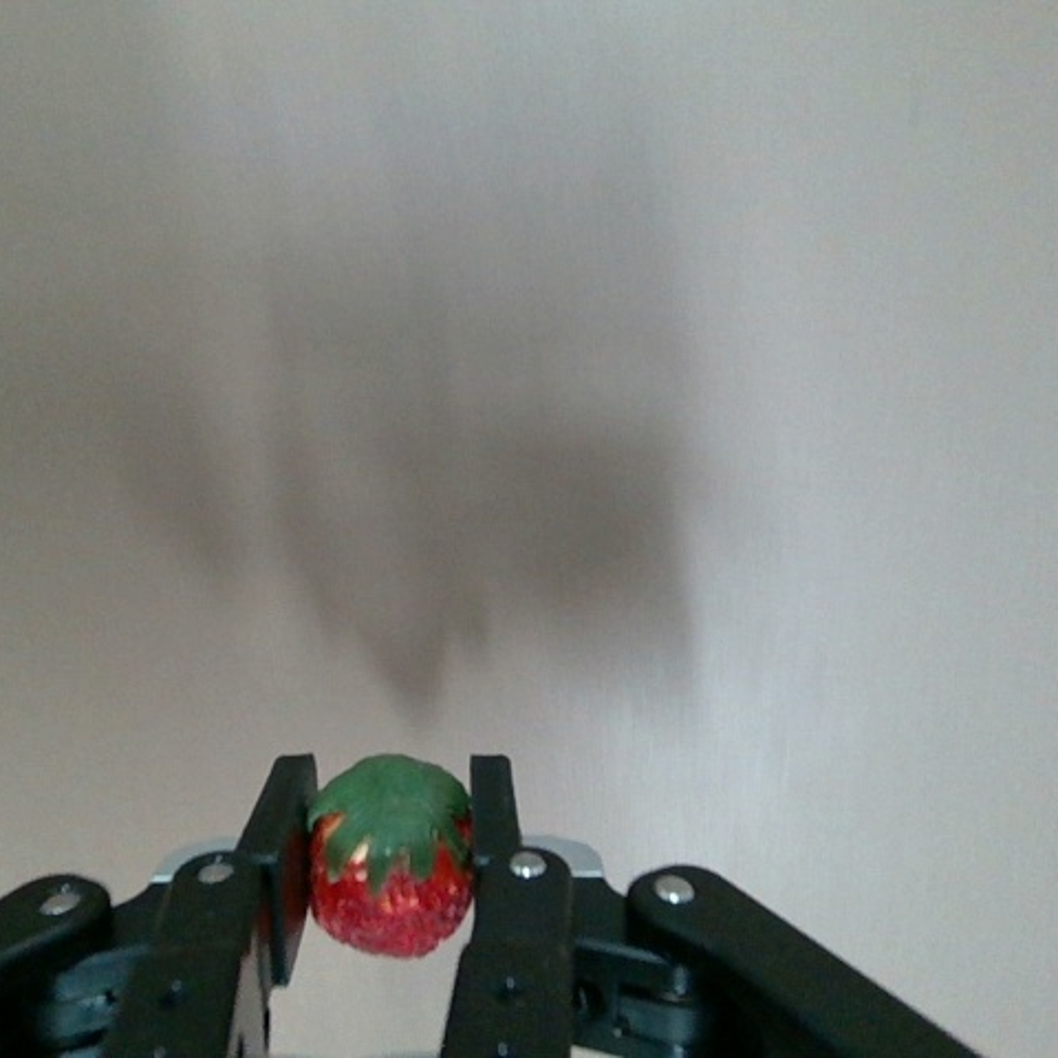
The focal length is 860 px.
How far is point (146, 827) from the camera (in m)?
0.228
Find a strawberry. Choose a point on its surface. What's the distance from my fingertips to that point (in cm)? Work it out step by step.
Where the fingertips would meet: pixel (394, 843), depth ≈ 16.4 cm
Strawberry: pixel (389, 849), depth ≈ 13.0 cm
Ahead = object depth - fingertip depth = 13.0 - 16.4 = -3.4 cm
Right of the fingertips ≈ 0.1 cm
Down from the fingertips ≈ -1.1 cm
Straight-line distance = sqrt(ahead^2 + right^2 + down^2) = sqrt((-3.4)^2 + 0.1^2 + (-1.1)^2) = 3.6 cm
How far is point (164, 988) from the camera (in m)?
0.094
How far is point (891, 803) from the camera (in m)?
0.196
